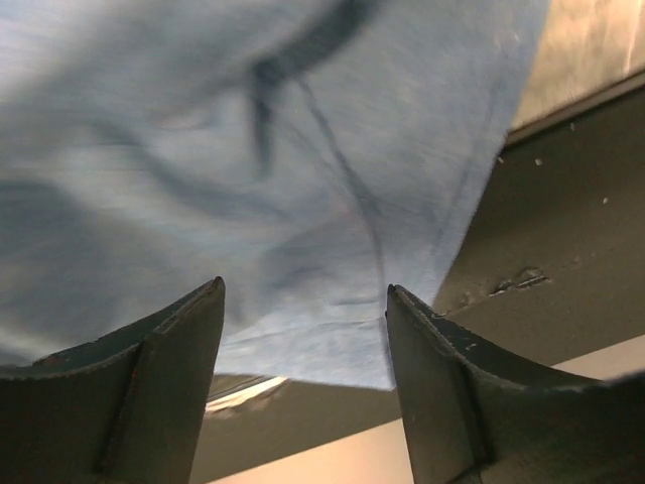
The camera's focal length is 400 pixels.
Which would the camera see as farther away: the black rail at (564, 232) or the pillowcase hem at (333, 343)? Tell me briefly.
Answer:
the pillowcase hem
Measured from the camera, is the point at (17, 185) farther than the point at (605, 51)?
Answer:
yes
How far away does the point at (359, 32) sit from the point where this was shot (m)? Roughly is fine. Tell me briefly.
Answer:
0.16 metres, roughly.
Estimate the true distance between the pillowcase hem at (333, 343) and the black rail at (564, 232). (in m) Roughly is fine. Tell me briefly.
Answer:
They're about 0.12 metres apart.
For this image, determine the depth of the point at (378, 306). (in m) Roughly is fine. Tell me briefly.
Answer:
It's about 0.20 metres away.
